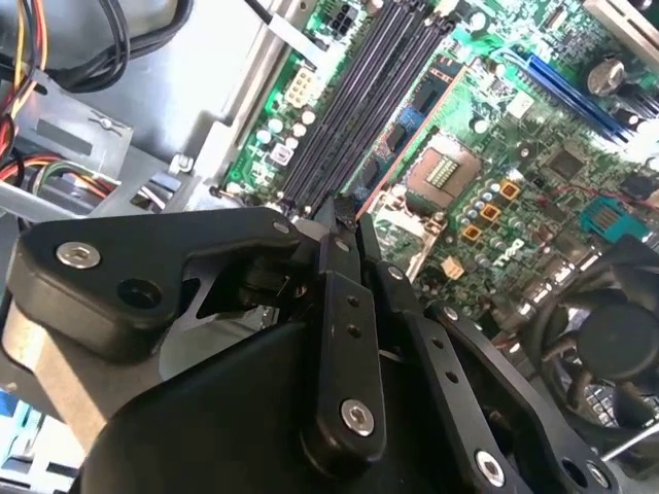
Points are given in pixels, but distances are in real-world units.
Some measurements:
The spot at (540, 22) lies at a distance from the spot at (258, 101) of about 0.166m.
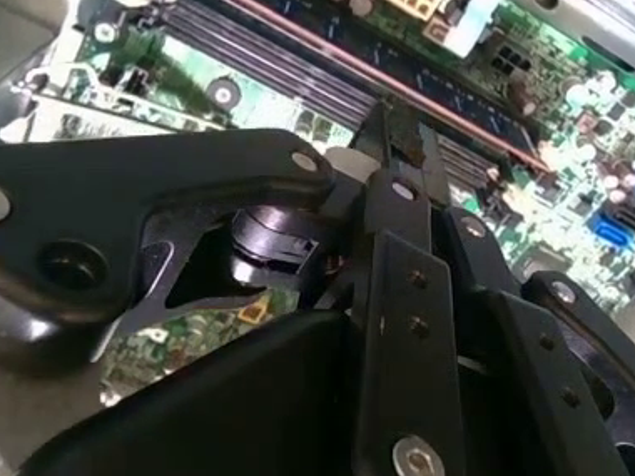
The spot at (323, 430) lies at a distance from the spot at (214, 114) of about 0.183m.
